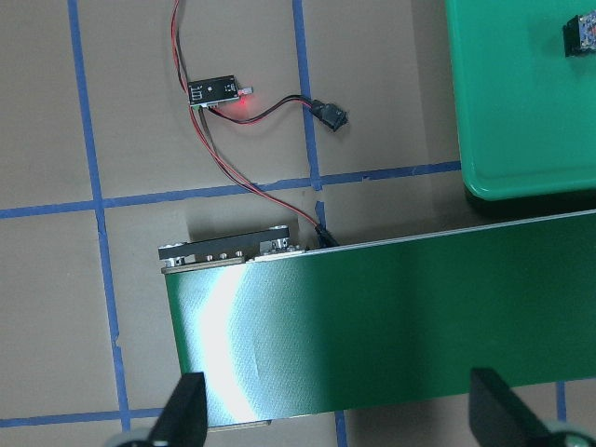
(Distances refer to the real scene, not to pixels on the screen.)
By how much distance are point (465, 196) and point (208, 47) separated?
1.041 feet

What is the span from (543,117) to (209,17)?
366 mm

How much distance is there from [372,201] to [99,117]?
0.311 meters

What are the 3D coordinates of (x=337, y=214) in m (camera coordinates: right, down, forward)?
(0.038, -0.009, 0.466)

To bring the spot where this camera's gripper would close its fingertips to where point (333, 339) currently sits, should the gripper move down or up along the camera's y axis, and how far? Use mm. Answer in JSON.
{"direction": "down", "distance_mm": 48}

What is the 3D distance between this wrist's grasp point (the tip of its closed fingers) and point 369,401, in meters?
0.264

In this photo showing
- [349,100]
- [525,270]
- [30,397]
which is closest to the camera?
[525,270]

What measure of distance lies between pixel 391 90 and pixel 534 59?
14.9 centimetres

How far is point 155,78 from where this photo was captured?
465 millimetres

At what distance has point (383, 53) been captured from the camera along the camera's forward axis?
45.4cm

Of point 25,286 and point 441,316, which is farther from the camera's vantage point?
point 25,286

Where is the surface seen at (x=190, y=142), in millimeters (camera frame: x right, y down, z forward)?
(-121, -88, 467)

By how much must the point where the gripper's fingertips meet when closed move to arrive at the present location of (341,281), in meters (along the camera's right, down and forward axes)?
(0.024, -0.005, 0.231)

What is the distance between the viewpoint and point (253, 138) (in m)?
0.464

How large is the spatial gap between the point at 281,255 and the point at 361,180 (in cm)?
13.2

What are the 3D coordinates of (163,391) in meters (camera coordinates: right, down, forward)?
(-0.156, 0.190, 0.485)

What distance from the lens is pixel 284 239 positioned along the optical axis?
0.426 metres

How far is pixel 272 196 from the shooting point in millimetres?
467

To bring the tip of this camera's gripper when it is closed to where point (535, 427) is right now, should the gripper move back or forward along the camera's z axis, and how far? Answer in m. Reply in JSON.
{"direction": "back", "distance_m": 0.050}

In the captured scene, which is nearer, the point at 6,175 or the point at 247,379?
the point at 247,379

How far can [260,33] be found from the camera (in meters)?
0.457

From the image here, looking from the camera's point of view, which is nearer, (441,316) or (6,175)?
(441,316)

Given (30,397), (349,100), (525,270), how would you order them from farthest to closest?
1. (30,397)
2. (349,100)
3. (525,270)

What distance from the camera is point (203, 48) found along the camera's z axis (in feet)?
1.512

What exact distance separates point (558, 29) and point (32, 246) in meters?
0.611

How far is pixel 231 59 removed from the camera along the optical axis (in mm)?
460

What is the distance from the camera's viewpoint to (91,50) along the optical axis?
0.466 meters
